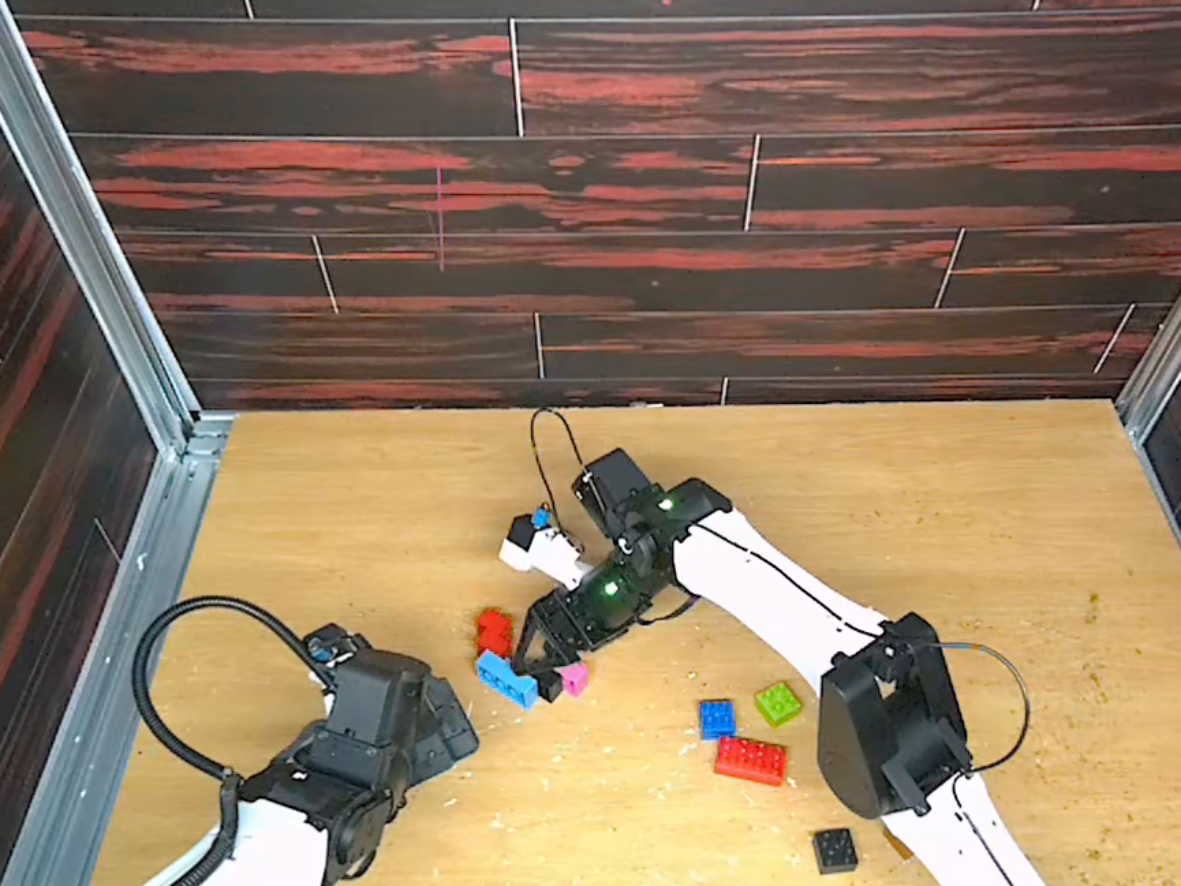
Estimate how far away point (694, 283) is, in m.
1.102
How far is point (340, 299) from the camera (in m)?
1.114
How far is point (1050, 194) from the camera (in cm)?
101.3
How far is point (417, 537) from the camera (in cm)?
111.7
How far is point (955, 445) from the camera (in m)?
1.215
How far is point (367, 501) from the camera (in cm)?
116.0
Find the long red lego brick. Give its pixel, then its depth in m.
(746, 759), 0.931 m
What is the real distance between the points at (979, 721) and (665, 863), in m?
0.345
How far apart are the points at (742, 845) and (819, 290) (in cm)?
59.3
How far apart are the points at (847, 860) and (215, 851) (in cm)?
54.7
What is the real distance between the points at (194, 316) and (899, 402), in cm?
84.5
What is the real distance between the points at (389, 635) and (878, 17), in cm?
73.7
